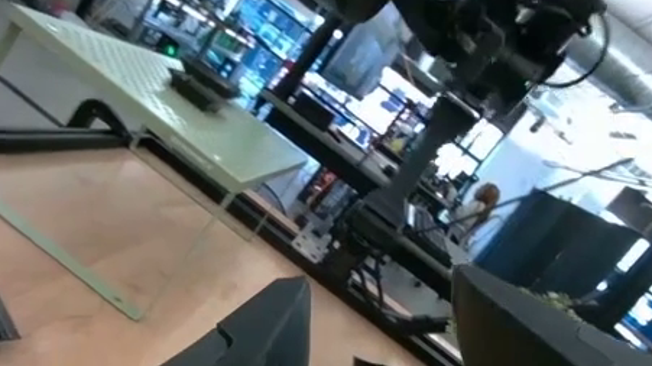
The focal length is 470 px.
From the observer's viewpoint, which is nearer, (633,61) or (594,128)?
(633,61)

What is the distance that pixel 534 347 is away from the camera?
0.068 meters

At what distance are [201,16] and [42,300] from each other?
15.144ft

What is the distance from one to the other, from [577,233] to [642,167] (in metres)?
0.851

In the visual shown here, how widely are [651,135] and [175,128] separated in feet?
15.679

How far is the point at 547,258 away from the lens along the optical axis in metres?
4.073

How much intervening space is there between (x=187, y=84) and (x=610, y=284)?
66.0cm

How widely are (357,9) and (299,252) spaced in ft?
1.240

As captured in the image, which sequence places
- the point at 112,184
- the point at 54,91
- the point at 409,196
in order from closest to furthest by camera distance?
1. the point at 112,184
2. the point at 409,196
3. the point at 54,91

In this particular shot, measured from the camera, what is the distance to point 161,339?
39.1 centimetres

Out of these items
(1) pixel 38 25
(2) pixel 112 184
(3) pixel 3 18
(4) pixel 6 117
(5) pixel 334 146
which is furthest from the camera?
(3) pixel 3 18

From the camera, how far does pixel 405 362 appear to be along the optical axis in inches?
26.72

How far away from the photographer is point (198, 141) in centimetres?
38.7

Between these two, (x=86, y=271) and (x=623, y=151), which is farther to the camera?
(x=623, y=151)

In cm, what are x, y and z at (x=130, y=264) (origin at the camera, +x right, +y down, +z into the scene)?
(-19.0, 7.9, 45.4)

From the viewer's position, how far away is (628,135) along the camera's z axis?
4147mm

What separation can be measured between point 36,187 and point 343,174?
76.2cm

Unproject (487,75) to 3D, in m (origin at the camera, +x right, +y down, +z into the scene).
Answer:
(0.174, -0.115, 0.505)

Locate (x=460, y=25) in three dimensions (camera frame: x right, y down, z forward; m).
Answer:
(0.130, -0.152, 0.456)

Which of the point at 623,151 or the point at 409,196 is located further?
the point at 623,151

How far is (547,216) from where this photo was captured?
4280 mm

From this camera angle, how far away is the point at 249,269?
2.005ft

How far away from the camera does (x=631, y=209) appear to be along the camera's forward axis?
4097 millimetres
